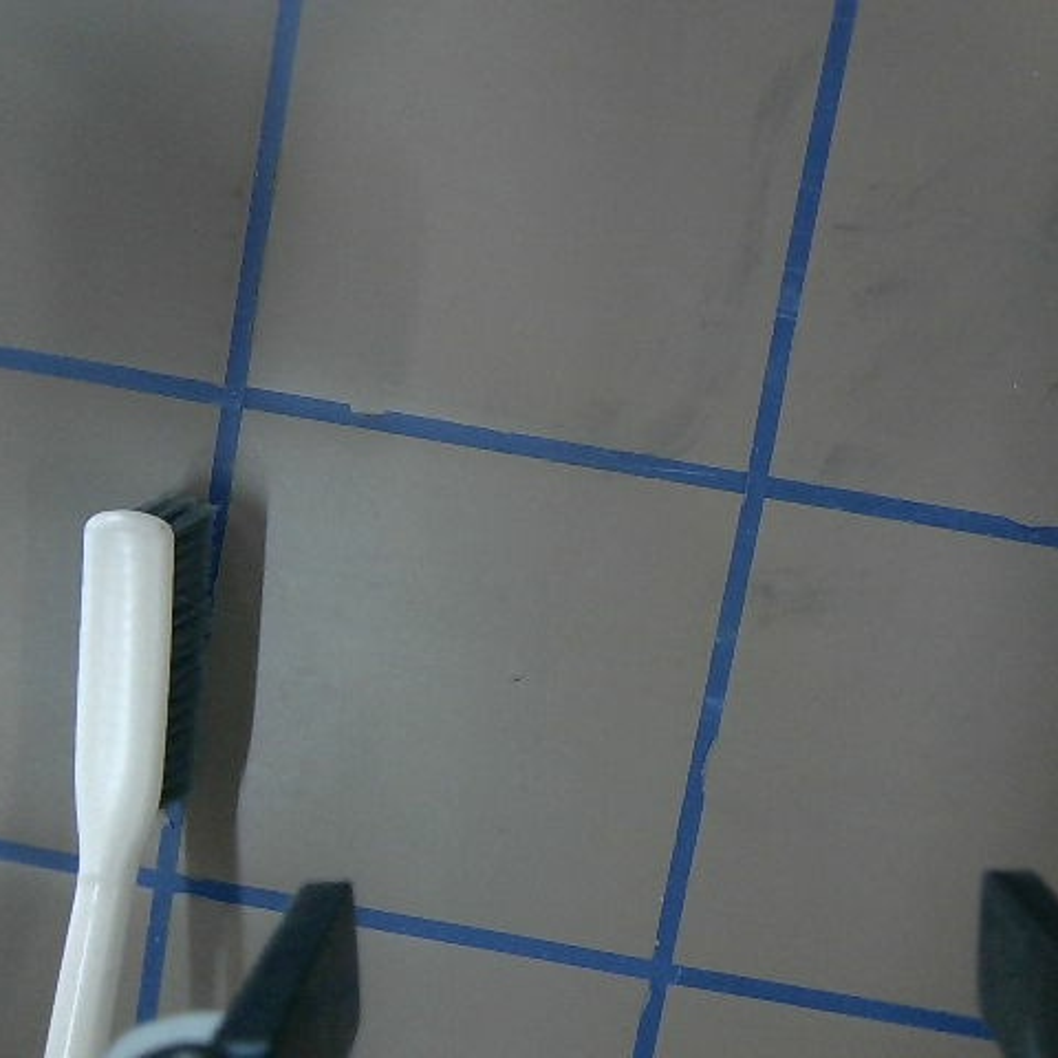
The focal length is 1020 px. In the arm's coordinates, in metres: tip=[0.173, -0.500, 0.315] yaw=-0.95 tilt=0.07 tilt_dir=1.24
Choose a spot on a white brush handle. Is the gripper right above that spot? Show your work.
White brush handle: at (128, 545)
Going straight down, the gripper lands at: (641, 626)
Error right in the image ≈ -0.212 m
Error up in the image ≈ 0.044 m
Image right, in the arm's axes = (cos(yaw), sin(yaw)) = (cos(-0.95), sin(-0.95)) = (0.582, -0.813)
Image up, in the arm's axes = (-sin(yaw), cos(yaw)) = (0.813, 0.582)
Move = error right * image right + error up * image up = -0.212 * (0.582, -0.813) + 0.044 * (0.813, 0.582) = (-0.088, 0.198) m
Goal = tip + move = (0.173, -0.500) + (-0.088, 0.198) = (0.085, -0.302) m
Distance to move = sqrt((-0.088)^2 + 0.198^2) = 0.217 m
Lined up (within 0.02 m)? 0.217 >= 0.02, so no
